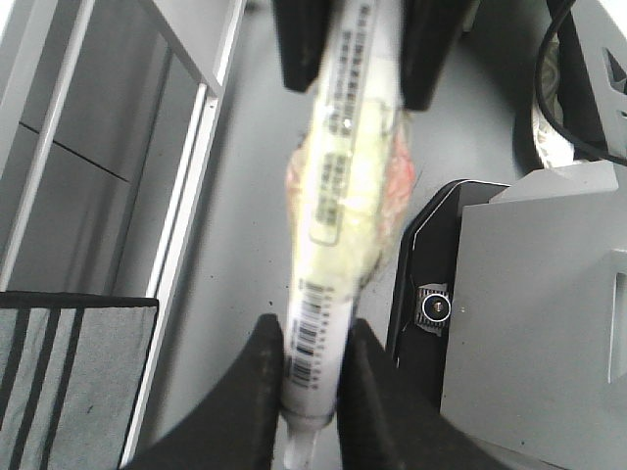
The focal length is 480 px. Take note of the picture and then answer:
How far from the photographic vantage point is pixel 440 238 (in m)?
0.907

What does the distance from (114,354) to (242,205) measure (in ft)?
1.906

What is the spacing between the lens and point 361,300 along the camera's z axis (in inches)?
39.72

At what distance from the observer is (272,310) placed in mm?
1022

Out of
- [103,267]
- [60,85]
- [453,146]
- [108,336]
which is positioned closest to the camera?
[60,85]

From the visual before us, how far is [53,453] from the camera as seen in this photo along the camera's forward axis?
0.435 metres

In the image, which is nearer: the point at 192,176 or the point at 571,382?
the point at 571,382

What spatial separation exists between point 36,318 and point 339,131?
1.270 feet

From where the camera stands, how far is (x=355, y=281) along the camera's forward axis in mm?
97

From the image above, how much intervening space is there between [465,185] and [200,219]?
0.567 metres

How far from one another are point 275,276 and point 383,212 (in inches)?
37.63

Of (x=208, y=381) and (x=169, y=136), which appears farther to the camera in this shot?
(x=169, y=136)

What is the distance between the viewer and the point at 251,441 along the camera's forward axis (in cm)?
6.6

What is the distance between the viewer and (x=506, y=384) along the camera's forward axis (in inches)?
24.71

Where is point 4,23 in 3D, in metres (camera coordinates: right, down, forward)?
(-0.168, -0.104, 0.265)

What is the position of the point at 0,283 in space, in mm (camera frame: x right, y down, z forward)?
(-225, 49, 351)

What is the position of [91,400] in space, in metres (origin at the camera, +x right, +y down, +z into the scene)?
(-0.223, 0.186, 0.489)

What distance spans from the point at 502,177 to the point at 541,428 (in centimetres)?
60.2

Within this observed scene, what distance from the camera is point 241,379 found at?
8.3 centimetres

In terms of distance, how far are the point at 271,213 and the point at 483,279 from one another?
491mm

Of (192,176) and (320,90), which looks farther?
(192,176)

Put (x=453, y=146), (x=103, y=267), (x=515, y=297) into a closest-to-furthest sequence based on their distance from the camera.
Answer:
1. (x=515, y=297)
2. (x=103, y=267)
3. (x=453, y=146)

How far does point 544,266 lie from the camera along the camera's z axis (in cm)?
59.3
